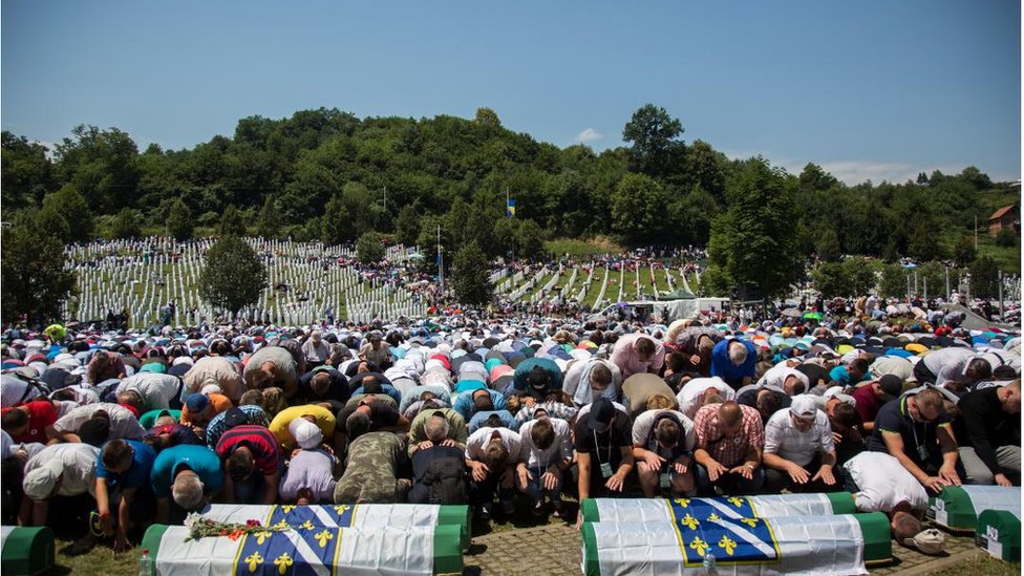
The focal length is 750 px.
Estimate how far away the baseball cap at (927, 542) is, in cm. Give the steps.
Opposite edges: (903, 540), (945, 543)
Physical size ~ 34.0 cm
Size in the image = sqrt((945 - 903)**2 + (543 - 540)**2) = 42 px
Depth = focal length * physical size / size in the image = 750 * 34.0 / 42 = 607.1 cm
